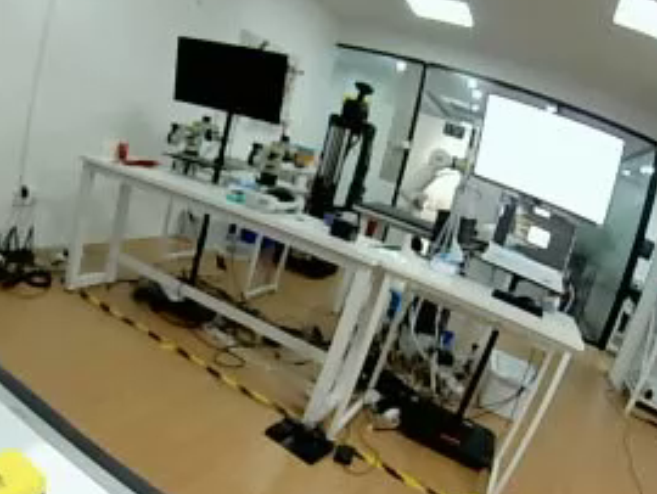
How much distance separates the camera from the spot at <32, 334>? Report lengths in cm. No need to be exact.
196 centimeters
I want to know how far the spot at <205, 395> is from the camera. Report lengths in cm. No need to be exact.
200 centimeters
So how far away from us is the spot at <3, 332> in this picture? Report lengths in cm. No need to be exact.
188 centimeters
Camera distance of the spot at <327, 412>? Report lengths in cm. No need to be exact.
205 centimeters
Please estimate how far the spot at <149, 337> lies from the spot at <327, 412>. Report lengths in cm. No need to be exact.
93 centimeters
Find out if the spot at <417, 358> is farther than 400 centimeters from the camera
no
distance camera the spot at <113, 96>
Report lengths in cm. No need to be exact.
307 centimeters
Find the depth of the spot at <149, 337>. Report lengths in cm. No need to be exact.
231 centimeters
